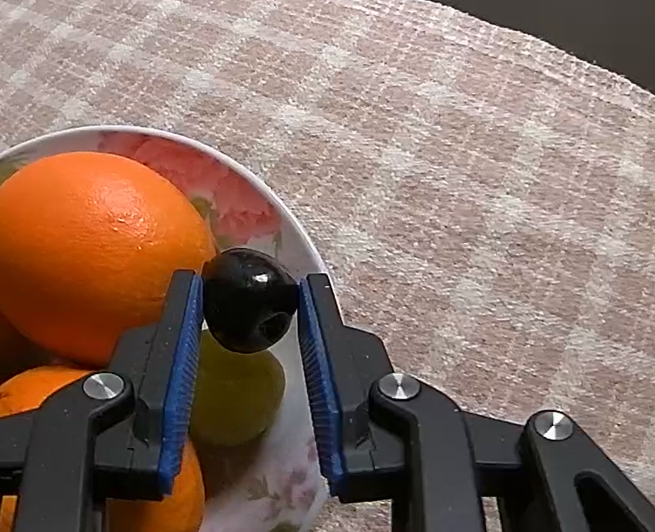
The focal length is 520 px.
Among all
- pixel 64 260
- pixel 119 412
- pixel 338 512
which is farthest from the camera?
pixel 338 512

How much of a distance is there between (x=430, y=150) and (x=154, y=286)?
12.4 centimetres

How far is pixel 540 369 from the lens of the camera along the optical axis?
170 mm

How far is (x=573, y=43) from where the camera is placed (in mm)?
496

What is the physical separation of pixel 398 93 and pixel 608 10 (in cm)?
39.5

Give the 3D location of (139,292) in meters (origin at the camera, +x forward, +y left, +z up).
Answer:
(0.124, 0.046, -0.008)

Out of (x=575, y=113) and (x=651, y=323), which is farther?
(x=575, y=113)

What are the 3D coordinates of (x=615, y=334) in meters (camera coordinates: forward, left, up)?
(0.171, -0.107, -0.030)

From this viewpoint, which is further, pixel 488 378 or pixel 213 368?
pixel 488 378

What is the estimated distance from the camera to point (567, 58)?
214 millimetres

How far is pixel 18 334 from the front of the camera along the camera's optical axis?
150 mm

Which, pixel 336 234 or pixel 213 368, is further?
pixel 336 234

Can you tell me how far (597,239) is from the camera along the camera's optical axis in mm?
184

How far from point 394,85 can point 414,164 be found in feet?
0.131

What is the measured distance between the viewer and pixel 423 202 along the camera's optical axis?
0.635 ft

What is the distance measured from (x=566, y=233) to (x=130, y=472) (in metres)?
0.172

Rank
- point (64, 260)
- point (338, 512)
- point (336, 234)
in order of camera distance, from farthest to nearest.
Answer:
1. point (336, 234)
2. point (338, 512)
3. point (64, 260)

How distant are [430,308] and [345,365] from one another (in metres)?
0.093

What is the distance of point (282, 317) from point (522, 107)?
14.8 centimetres

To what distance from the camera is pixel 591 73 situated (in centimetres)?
21.0

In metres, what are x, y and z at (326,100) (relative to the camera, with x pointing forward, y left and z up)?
(0.211, 0.000, 0.069)

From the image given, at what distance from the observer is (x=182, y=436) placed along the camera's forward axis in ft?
0.270

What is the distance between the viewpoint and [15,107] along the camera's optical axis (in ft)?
0.719
